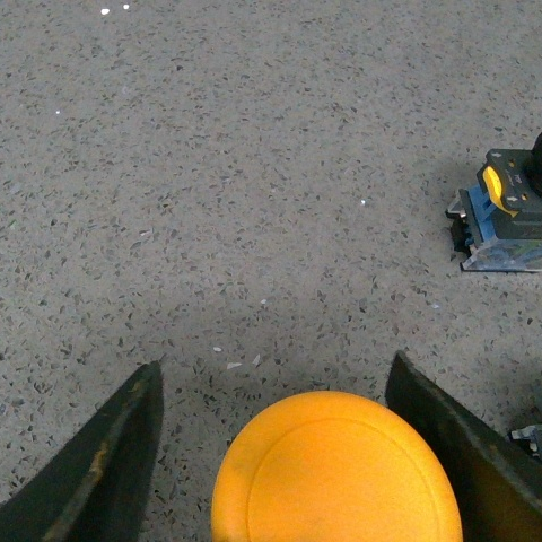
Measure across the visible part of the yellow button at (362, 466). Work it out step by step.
Actual size ≈ 3.4 cm
Edge pixels: (221, 466), (440, 466)
Apparent size = 440 - 221 = 219 px
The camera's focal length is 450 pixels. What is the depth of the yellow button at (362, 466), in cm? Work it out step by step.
Distance = focal length · actual size / apparent size = 450 · 3.4 / 219 = 7.0 cm
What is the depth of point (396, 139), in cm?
20.4
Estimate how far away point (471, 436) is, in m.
0.07
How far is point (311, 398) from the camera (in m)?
0.07
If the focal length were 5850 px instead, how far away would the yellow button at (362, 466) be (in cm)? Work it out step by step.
Distance = focal length · actual size / apparent size = 5850 · 3.4 / 219 = 90.8 cm
